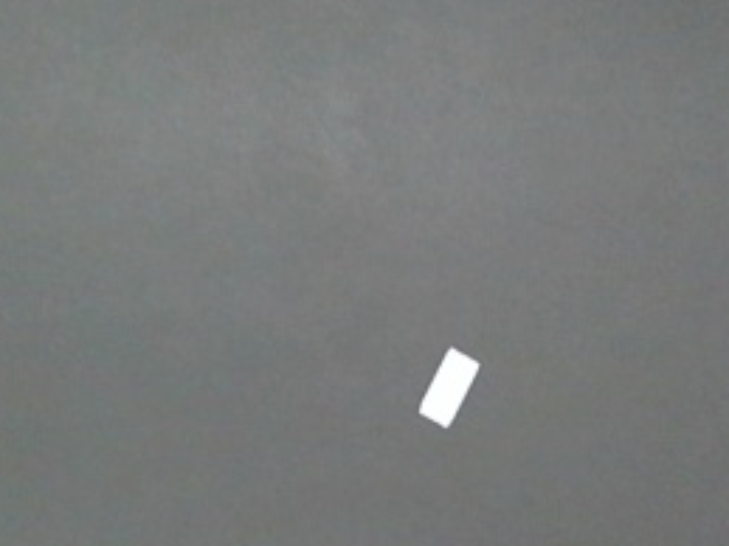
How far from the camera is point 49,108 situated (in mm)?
594

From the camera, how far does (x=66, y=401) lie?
0.592m

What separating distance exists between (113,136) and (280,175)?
0.279ft

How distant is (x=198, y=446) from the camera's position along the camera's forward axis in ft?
1.896

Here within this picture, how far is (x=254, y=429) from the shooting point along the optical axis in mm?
572

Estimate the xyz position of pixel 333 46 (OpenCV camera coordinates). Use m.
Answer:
(-0.012, -0.108, 0.567)

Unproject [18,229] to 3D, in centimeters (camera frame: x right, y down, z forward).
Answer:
(-17.1, -1.9, 59.7)

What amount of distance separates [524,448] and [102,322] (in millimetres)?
224

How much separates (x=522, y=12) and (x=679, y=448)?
22.8cm

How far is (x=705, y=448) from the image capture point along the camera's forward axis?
20.73 inches

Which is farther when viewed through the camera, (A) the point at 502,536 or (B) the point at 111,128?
(B) the point at 111,128

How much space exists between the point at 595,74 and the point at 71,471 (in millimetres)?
335

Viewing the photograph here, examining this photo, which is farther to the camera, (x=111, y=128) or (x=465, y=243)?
(x=111, y=128)

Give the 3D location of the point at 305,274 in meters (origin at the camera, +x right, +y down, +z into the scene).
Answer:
(-0.028, 0.002, 0.568)

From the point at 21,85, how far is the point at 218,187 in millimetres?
109

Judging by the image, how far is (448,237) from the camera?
0.554 metres

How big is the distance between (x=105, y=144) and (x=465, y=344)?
0.205 m

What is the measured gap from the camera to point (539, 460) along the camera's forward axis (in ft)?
1.781

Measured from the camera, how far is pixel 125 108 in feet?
1.925

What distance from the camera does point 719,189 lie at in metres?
0.528
